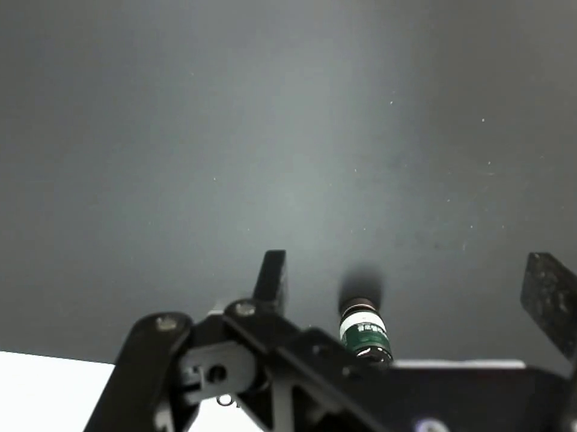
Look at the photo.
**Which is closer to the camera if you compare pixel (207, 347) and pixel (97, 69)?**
pixel (207, 347)

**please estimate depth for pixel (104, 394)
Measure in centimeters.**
8.9 cm

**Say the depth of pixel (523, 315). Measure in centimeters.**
67.0 cm

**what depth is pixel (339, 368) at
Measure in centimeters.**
8.5 cm

